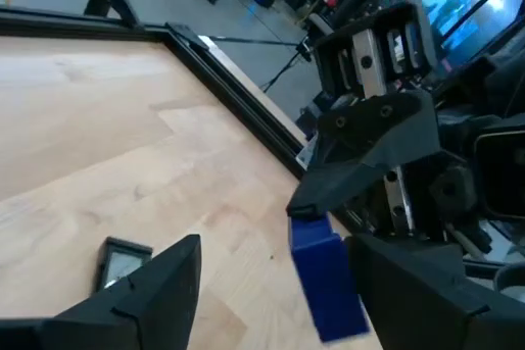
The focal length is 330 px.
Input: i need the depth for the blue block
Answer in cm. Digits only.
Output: 9.8
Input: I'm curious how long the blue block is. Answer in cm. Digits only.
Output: 3.8
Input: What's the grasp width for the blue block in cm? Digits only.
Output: 1.5
